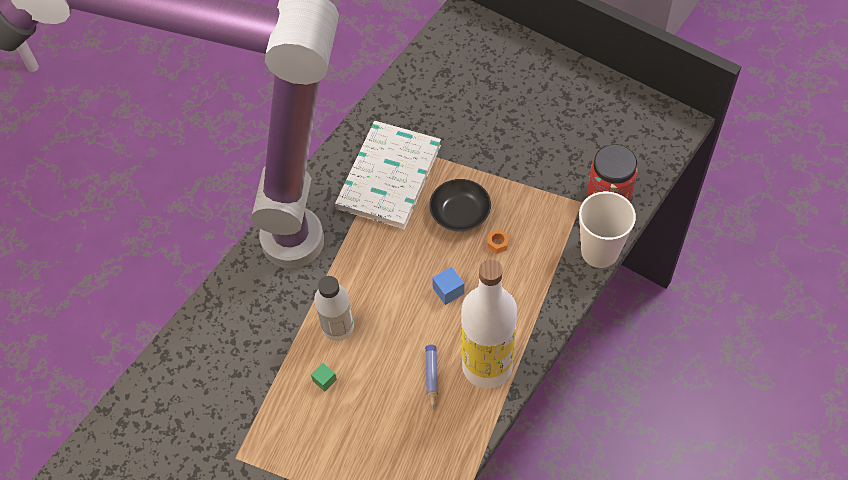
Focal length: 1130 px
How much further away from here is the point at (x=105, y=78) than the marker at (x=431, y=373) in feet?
4 ft.

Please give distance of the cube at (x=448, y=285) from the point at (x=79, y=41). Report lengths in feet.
5 ft.

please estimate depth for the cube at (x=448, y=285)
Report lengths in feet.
6 ft.

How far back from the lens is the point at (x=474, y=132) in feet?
6 ft.

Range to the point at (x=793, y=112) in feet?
9 ft.

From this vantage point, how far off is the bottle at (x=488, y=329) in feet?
5 ft.

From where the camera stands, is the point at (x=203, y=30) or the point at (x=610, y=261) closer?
The point at (x=203, y=30).

